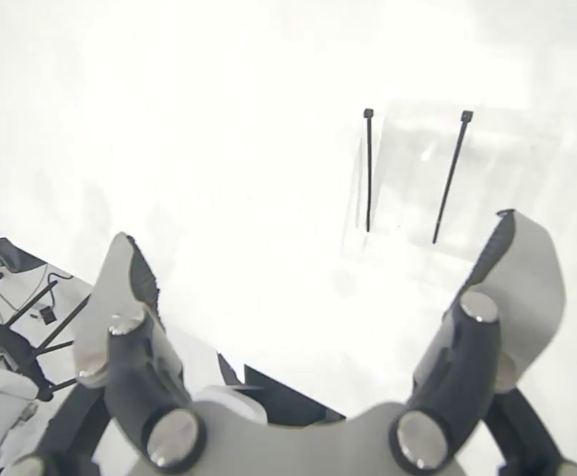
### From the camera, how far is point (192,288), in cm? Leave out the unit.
38

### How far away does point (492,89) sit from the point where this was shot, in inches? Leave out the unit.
7

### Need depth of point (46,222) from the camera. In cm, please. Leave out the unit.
51

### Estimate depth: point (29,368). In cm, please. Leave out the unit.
192

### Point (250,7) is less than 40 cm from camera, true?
yes

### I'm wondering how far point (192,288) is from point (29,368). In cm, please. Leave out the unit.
212

